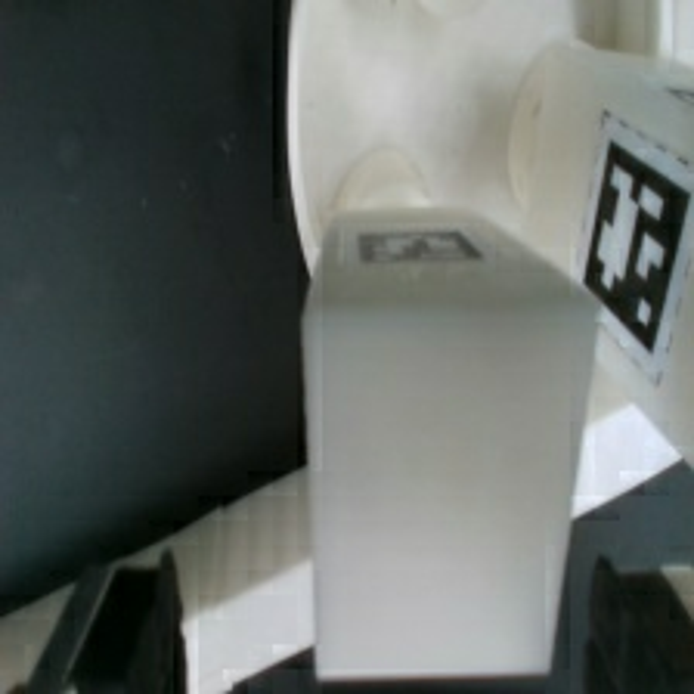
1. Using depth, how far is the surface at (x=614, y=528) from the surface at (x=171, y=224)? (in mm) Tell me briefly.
Close to 191 millimeters.
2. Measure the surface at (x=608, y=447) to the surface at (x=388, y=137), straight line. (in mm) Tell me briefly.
About 91 millimeters.
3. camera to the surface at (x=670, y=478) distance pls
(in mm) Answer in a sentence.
I'd estimate 208 millimeters.
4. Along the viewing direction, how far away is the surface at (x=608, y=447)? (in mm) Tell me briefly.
About 160 millimeters from the camera.
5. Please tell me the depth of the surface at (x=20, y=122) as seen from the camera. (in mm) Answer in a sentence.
The surface at (x=20, y=122) sits about 143 millimeters away.
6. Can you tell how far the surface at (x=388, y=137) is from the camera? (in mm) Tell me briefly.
About 148 millimeters from the camera.
